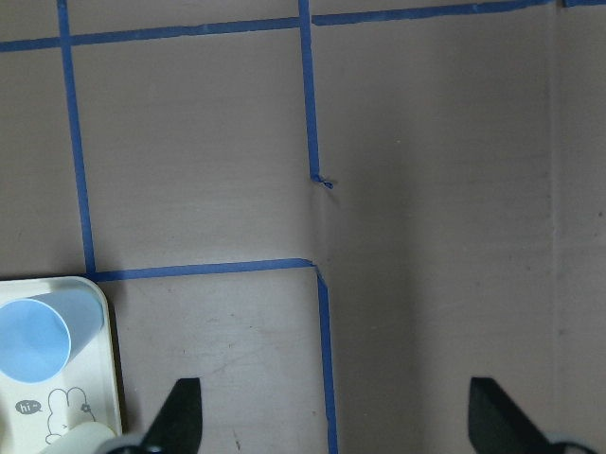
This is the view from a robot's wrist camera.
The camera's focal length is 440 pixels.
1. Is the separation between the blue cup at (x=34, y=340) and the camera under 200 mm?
No
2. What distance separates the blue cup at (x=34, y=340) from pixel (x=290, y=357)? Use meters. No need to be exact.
0.26
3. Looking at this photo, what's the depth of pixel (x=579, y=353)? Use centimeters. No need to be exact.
46
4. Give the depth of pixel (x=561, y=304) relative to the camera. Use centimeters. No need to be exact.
46
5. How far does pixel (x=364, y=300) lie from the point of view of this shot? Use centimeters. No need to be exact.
46
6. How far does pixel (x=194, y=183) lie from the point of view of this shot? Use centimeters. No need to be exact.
45
